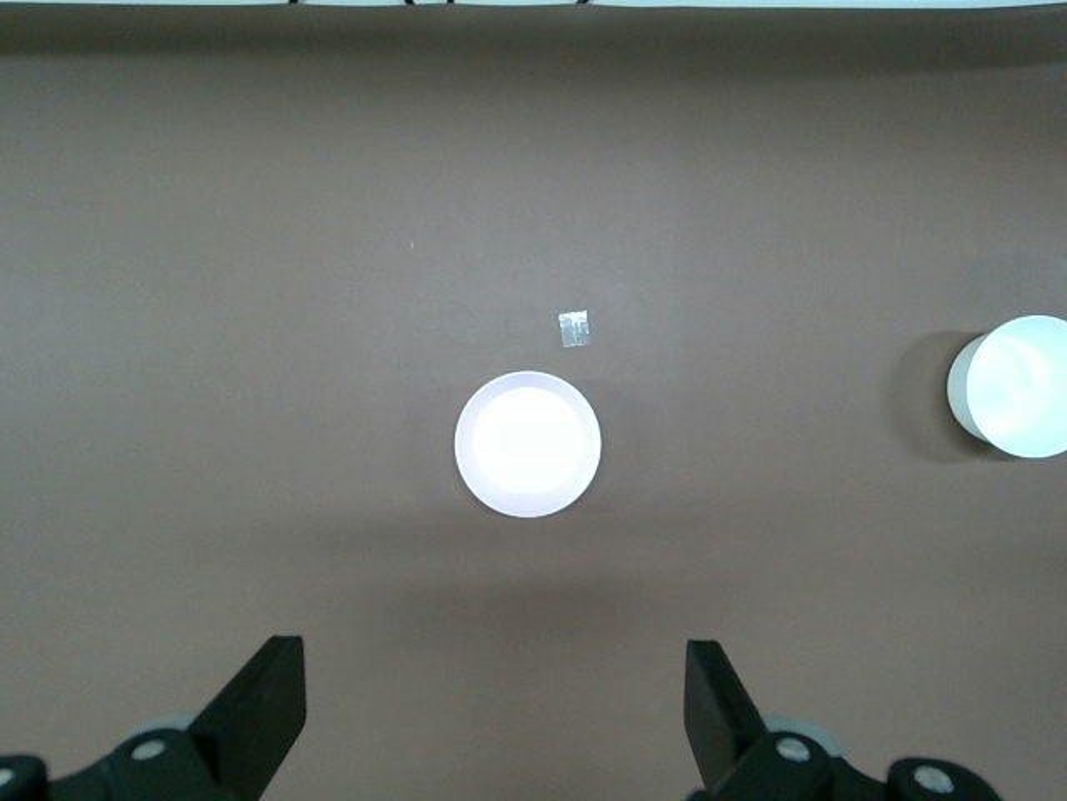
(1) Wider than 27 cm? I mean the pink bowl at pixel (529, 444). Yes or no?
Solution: No.
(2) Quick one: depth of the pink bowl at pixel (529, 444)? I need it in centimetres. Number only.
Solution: 56.9
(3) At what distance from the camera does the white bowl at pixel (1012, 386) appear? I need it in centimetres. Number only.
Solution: 56.2
